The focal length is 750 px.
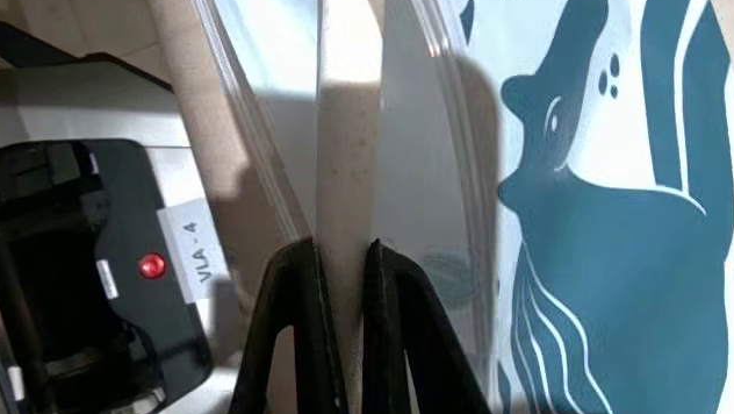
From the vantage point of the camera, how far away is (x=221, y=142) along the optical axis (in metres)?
0.264

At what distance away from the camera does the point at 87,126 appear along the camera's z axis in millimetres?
765

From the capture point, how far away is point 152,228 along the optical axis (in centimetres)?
76.7

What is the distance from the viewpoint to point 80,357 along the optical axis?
2.626 feet

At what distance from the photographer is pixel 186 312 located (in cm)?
76.7

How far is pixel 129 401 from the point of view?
2.769ft

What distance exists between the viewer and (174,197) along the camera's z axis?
76.9 cm

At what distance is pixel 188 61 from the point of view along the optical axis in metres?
0.272
